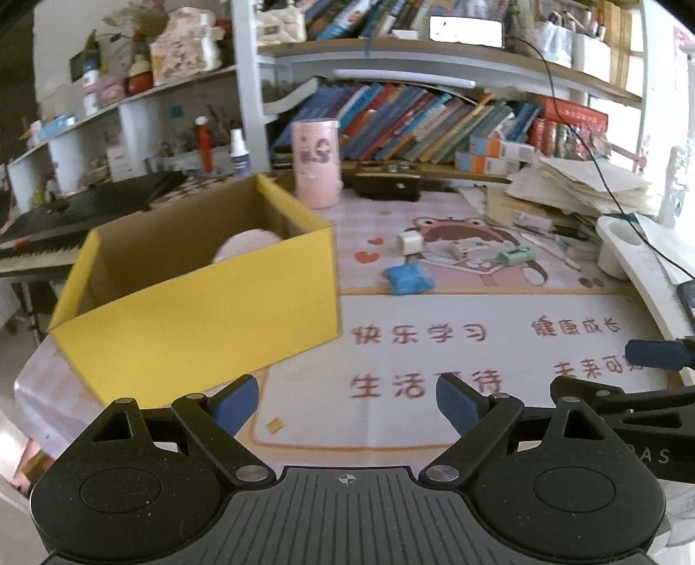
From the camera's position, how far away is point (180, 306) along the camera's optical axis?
0.693ft

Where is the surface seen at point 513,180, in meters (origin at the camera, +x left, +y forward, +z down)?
(-0.362, 0.614, -0.264)

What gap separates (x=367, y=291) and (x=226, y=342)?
0.597 feet

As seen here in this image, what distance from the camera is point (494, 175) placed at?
637mm

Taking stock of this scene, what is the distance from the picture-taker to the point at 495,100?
60.8 centimetres

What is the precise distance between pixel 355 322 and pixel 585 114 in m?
0.811

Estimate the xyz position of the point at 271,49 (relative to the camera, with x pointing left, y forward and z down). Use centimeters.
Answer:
(16.0, 50.5, -51.3)

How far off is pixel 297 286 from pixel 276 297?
0.064 ft

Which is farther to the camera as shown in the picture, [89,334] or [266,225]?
[266,225]

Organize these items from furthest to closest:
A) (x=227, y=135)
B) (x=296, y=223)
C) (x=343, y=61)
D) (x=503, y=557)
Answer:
1. (x=227, y=135)
2. (x=343, y=61)
3. (x=296, y=223)
4. (x=503, y=557)

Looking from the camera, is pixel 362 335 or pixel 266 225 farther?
pixel 266 225

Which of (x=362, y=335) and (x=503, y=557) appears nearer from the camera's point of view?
(x=503, y=557)

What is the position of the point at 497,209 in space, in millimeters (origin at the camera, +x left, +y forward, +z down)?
(-279, 549, -171)

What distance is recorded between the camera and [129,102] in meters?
0.619

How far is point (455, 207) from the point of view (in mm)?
579

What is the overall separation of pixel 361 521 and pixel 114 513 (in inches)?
1.84

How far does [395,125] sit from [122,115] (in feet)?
2.408

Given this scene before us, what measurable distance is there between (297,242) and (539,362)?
0.252 m

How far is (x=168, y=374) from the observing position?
0.770 ft

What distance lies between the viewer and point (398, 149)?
2.279 feet

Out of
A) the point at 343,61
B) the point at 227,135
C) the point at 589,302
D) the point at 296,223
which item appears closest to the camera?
the point at 296,223

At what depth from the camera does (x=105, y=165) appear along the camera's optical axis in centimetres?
79.7

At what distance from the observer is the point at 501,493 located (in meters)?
0.050
